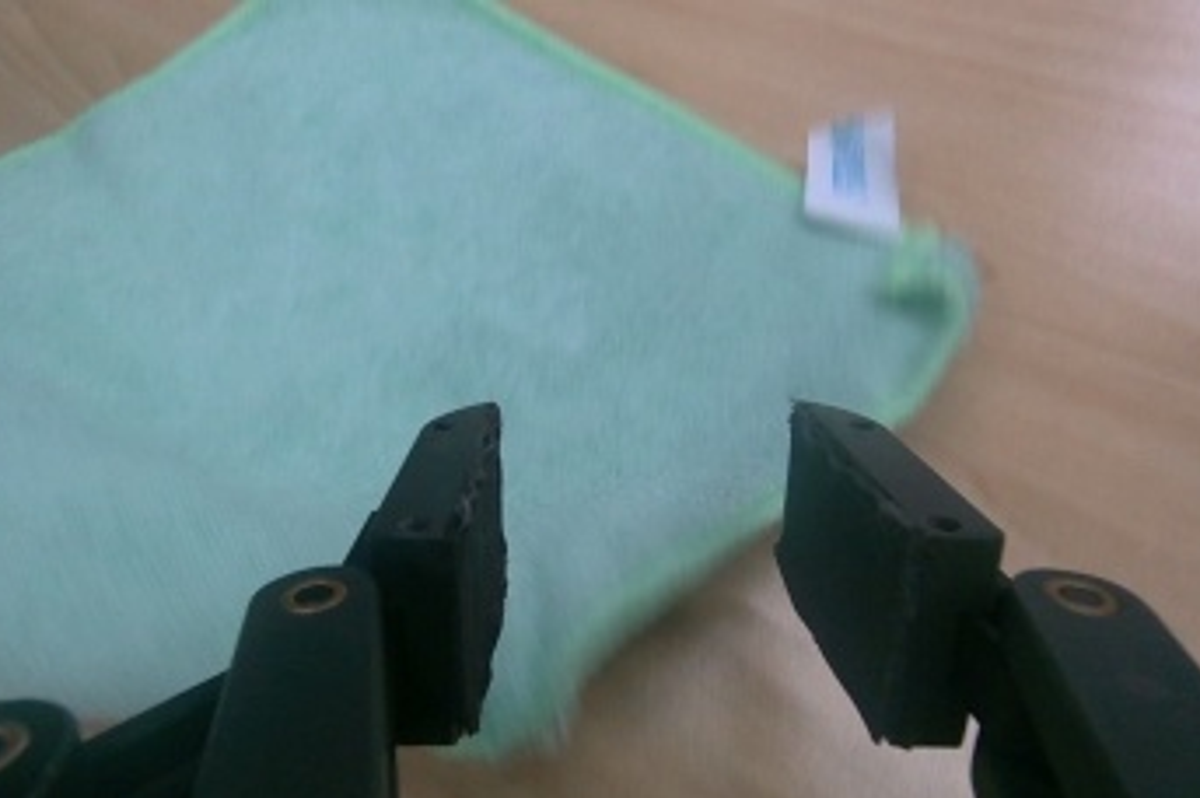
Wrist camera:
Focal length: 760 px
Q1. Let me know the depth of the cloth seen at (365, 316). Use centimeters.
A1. 19.5 cm.

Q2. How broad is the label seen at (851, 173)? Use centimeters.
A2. Something like 2.2 cm.

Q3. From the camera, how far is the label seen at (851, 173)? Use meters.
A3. I'd estimate 0.195 m.

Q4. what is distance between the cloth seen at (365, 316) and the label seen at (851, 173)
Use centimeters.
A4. About 13.0 cm, straight-line.

